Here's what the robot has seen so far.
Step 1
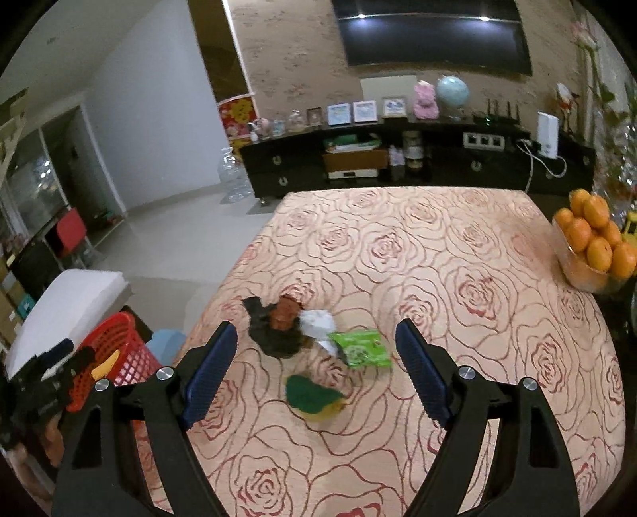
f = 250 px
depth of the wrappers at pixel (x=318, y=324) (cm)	28
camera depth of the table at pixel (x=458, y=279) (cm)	31
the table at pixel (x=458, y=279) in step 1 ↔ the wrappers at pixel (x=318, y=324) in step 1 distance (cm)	21
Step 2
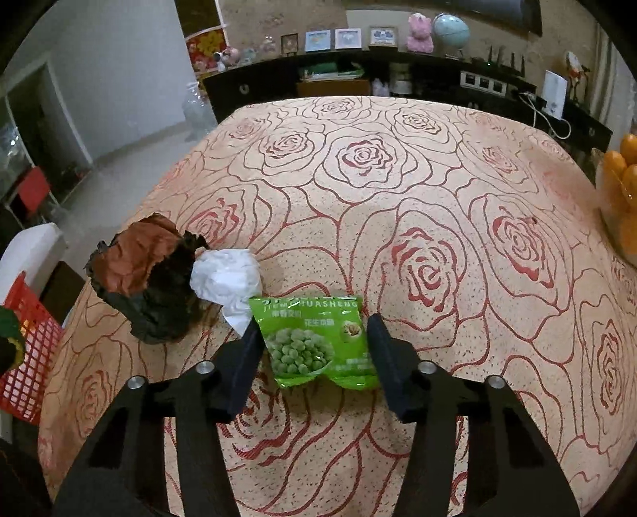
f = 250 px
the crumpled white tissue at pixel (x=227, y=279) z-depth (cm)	13
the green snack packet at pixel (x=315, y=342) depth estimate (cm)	11
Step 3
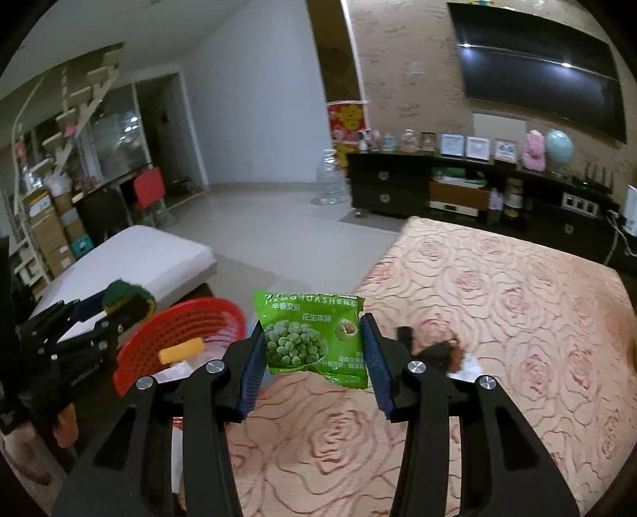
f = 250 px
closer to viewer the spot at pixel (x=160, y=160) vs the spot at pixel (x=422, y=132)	spot at pixel (x=422, y=132)
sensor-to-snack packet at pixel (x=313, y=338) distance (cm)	11
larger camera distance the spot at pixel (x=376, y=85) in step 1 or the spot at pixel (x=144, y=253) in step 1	spot at pixel (x=144, y=253) in step 1
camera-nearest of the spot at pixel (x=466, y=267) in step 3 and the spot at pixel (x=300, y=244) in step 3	spot at pixel (x=466, y=267) in step 3
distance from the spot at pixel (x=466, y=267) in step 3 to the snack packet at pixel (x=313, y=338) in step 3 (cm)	41
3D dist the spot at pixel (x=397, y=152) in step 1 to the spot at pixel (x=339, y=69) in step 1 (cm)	69
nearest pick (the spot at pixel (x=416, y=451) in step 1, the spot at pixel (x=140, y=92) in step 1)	spot at pixel (x=416, y=451) in step 1
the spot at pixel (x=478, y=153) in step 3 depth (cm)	98
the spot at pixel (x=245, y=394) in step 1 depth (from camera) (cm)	25
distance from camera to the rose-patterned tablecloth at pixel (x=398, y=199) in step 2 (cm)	18
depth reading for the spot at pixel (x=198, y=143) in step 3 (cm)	310
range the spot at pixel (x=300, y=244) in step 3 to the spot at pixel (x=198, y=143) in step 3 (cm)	292
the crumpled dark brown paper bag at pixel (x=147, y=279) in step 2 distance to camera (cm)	9
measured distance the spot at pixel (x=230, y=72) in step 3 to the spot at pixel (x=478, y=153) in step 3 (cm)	265
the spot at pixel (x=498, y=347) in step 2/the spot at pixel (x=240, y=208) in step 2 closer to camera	spot at pixel (x=498, y=347) in step 2
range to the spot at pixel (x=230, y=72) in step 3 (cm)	205
